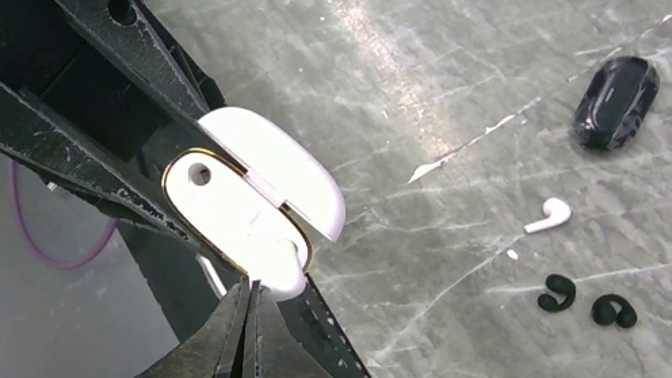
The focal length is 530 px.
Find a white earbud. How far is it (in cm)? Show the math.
Location: (558, 213)
Edges: (535, 232), (564, 203)
Size in pixels = √((564 − 535)² + (232 − 203)²) = 41 px
Physical size ≈ 2.7 cm
Depth = focal length × physical size / size in pixels = 530 × 2.7 / 41 = 34.9 cm
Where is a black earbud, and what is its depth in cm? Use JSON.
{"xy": [603, 312], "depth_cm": 35.5}
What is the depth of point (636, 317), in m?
0.35
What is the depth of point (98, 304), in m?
0.46
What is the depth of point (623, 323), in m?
0.35
